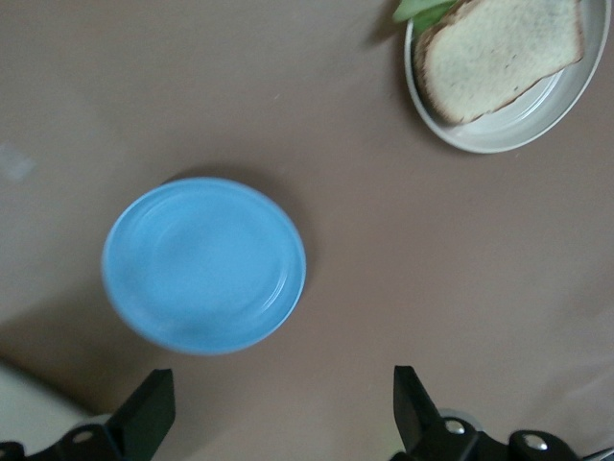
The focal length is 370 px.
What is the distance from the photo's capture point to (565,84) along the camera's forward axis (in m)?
0.368

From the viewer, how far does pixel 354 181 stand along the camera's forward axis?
392 mm

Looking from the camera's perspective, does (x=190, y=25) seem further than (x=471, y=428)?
Yes

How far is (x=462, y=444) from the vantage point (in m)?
0.096

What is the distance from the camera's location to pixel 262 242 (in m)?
0.390

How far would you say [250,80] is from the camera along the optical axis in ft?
1.117

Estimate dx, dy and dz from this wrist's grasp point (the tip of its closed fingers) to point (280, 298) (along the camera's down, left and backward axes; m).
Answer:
(0.009, 0.023, -0.251)

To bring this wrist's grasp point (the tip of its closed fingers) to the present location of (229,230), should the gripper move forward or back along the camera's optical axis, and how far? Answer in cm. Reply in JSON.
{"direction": "forward", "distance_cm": 21.7}

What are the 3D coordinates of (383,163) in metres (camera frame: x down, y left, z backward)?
(-0.074, -0.076, -0.389)

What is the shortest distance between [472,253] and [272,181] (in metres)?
0.255

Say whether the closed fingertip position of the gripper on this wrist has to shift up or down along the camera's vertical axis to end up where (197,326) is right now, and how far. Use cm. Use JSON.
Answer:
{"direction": "down", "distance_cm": 4.0}

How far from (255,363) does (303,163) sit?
25.3 centimetres

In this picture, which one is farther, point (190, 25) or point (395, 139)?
point (395, 139)

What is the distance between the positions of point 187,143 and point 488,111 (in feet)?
0.976

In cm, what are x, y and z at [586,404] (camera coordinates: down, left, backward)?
(26.9, -43.8, -58.4)

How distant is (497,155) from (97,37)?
404 millimetres

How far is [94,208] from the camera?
1.186ft

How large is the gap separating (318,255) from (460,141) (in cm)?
18.9

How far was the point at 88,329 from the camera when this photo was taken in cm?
40.9

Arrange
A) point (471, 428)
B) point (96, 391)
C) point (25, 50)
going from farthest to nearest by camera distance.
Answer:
point (96, 391), point (25, 50), point (471, 428)

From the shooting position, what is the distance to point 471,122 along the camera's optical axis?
375 mm

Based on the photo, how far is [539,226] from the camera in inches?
17.58

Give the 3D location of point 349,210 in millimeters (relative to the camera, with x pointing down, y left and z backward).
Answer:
(-26, -43, -402)

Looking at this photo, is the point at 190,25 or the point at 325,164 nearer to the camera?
the point at 190,25

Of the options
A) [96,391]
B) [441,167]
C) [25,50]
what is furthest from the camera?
[96,391]

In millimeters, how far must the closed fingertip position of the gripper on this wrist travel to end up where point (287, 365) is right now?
321

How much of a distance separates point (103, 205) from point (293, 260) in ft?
0.644
